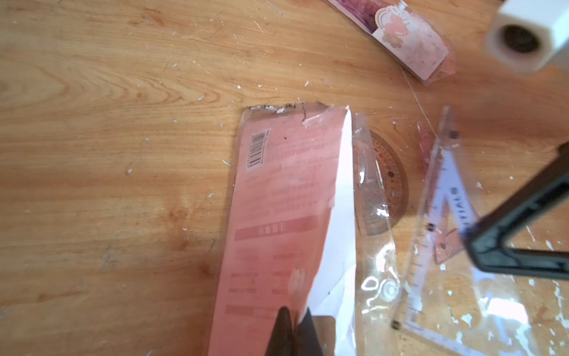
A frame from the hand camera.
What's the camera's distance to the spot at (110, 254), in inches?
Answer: Approx. 5.3 in.
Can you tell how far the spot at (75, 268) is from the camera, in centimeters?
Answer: Approx. 12.9 cm.
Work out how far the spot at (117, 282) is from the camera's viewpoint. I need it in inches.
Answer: Approx. 5.1 in.
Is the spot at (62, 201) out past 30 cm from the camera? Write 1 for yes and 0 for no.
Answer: 0
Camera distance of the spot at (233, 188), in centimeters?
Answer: Approx. 16.7 cm.
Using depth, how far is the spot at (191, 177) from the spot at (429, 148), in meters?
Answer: Approx. 0.216 m.
